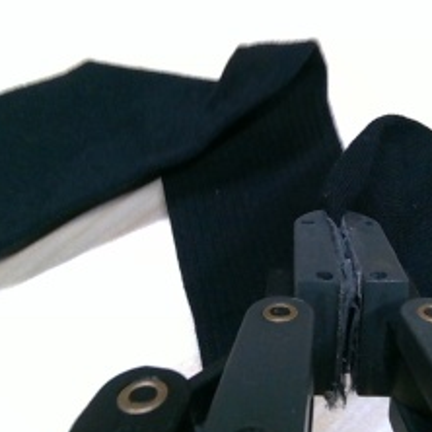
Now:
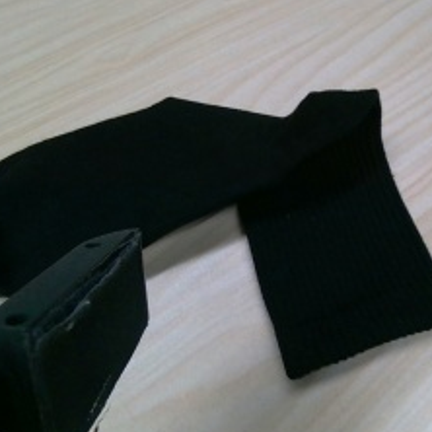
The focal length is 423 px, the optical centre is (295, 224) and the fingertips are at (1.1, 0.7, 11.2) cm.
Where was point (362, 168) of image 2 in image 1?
[306, 134]
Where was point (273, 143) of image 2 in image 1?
[200, 108]
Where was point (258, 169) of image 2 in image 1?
[182, 138]
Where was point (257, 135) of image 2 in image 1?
[183, 100]
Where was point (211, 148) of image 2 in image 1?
[130, 116]
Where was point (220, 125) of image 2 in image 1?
[143, 90]
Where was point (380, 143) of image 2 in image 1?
[326, 105]
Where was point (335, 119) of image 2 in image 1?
[264, 76]
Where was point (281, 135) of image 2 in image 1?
[209, 99]
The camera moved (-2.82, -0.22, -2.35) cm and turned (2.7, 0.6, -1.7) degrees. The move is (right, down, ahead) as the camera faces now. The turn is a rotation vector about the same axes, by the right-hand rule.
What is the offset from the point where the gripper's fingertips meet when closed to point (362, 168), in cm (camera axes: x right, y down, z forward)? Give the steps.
In image 1: (306, 134)
Lens distortion: small
Without the rotation = (306, 134) rotated by (-2.7, -0.6, 1.7) degrees = (304, 155)
Shift in x = 304 − 362 = -58 px
Pixels from centre = 304 − 295 = 9 px
Depth = (focal length × move right − pixels from centre × move ahead) / shift = (423 × (-2.82) − 9 × (-2.35)) / (-58) = (-1192.86 − (-21.15)) / (-58) = -1171.71 / (-58) = 20.2 cm
Right of the camera = (x − centre x) × depth / focal length = (362 − 295) × 20.2 / 423 = 3.2 cm
Down from the camera = (y − centre y) × depth / focal length = (168 − 224) × 20.2 / 423 = -2.7 cm
From the fingertips = (right, down, depth) − fingertips = (3.2, -2.7, 20.2) − (1.1, 0.7, 11.2) = (2.1, -3.4, 9.0) cm
Between the fingers? no
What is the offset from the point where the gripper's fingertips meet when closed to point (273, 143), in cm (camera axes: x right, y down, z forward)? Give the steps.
In image 1: (200, 108)
Lens distortion: small
Without the rotation = (200, 108) rotated by (-2.7, -0.6, 1.7) degrees = (200, 126)
Shift in x = 200 − 273 = -73 px
Pixels from centre = 200 − 295 = -95 px
Depth = (focal length × move right − pixels from centre × move ahead) / shift = (423 × (-2.82) − (-95) × (-2.35)) / (-73) = (-1192.86 − 223.25) / (-73) = -1416.11 / (-73) = 19.4 cm
Right of the camera = (x − centre x) × depth / focal length = (273 − 295) × 19.4 / 423 = -1.0 cm
Down from the camera = (y − centre y) × depth / focal length = (143 − 224) × 19.4 / 423 = -3.7 cm
From the fingertips = (right, down, depth) − fingertips = (-1.0, -3.7, 19.4) − (1.1, 0.7, 11.2) = (-2.1, -4.4, 8.2) cm
Between the fingers? no
